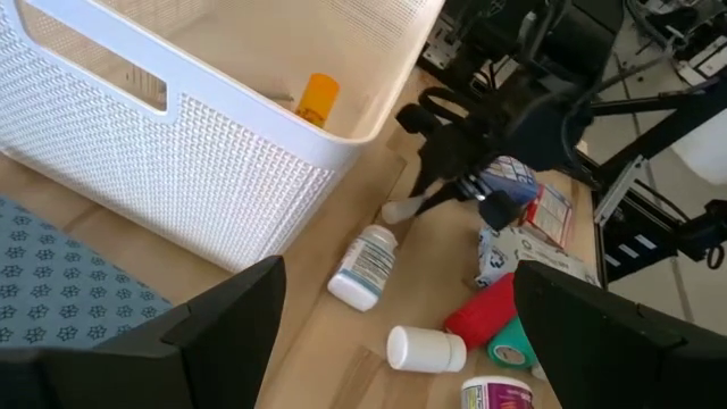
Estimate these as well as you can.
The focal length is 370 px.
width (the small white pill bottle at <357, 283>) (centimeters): 4.4
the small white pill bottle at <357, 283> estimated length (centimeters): 8.1
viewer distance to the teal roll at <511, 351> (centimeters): 38.0
